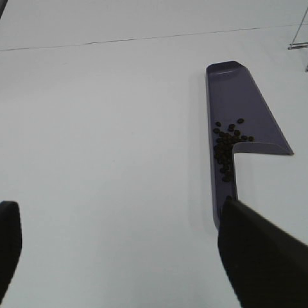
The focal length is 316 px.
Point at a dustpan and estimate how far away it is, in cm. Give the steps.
Location: (237, 109)
Edges: (209, 145), (286, 140)
Size in pixels = sqrt((286 - 209)^2 + (145 - 140)^2) = 77 px
Actual size: about 12.0 cm
Distance from the camera = focal length * actual size / size in pixels = 316 * 12.0 / 77 = 49.2 cm
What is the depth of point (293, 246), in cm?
8.6
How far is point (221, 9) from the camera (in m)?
0.77
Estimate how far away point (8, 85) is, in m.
0.62
